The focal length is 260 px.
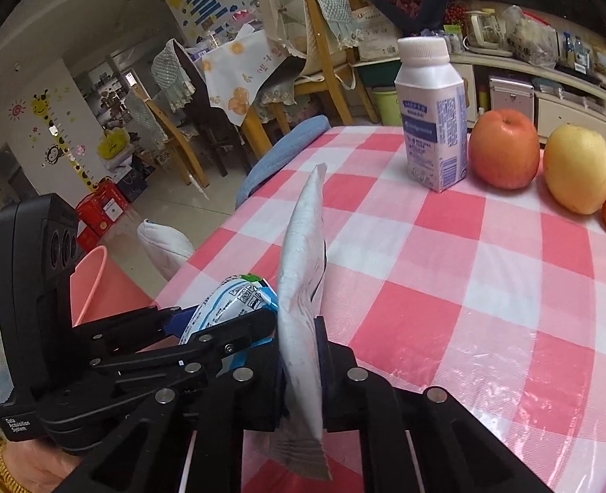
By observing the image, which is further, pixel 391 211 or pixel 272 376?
pixel 391 211

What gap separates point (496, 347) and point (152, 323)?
216 mm

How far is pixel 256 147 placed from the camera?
4.266 feet

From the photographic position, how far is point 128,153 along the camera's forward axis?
2425 mm

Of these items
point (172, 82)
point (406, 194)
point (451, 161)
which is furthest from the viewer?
point (172, 82)

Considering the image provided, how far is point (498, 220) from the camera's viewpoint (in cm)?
16.2

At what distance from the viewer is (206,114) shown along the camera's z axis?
1.33m

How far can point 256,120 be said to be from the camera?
1213mm

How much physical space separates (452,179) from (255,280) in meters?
0.19

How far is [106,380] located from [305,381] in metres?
0.08

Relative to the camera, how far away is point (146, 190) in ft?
8.25

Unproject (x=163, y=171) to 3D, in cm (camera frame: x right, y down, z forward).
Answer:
(-172.5, -95.3, 274.4)

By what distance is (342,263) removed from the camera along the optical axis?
0.19 metres

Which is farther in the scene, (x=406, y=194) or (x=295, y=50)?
(x=295, y=50)

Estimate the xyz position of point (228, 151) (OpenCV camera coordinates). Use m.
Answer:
(-0.614, -0.786, 1.950)

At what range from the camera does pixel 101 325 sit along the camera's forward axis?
124 mm

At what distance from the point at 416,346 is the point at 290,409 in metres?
0.09
